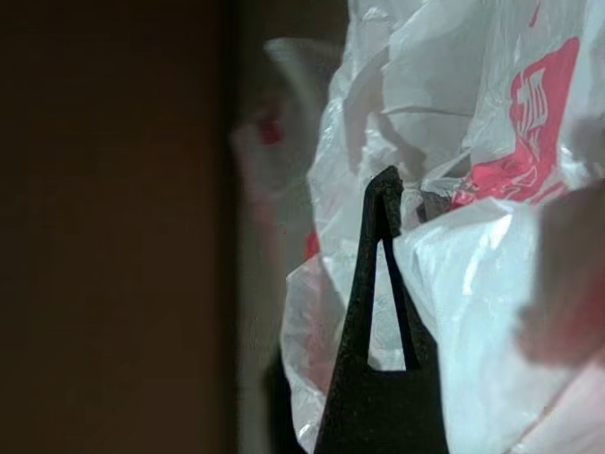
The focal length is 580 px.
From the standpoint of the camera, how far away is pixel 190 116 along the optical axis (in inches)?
41.31

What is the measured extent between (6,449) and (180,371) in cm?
26.7

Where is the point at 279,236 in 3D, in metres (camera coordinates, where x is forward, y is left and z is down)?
(0.996, 0.037, 0.016)

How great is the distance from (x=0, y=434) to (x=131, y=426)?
18.0 centimetres

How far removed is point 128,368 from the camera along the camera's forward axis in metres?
0.888

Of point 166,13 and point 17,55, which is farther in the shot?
point 166,13

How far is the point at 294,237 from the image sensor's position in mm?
974

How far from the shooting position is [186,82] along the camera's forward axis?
105.1 centimetres

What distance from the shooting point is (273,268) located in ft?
3.298

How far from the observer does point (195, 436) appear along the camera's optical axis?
3.137 ft

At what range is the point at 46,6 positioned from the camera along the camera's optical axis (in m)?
0.866

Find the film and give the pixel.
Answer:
(480,293)

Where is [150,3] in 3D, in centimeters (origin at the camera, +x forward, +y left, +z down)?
(101.2, 25.7, -38.2)

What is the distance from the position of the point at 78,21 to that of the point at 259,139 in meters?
0.335

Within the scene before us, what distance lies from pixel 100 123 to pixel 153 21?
0.738 feet

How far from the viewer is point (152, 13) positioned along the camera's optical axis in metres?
1.013
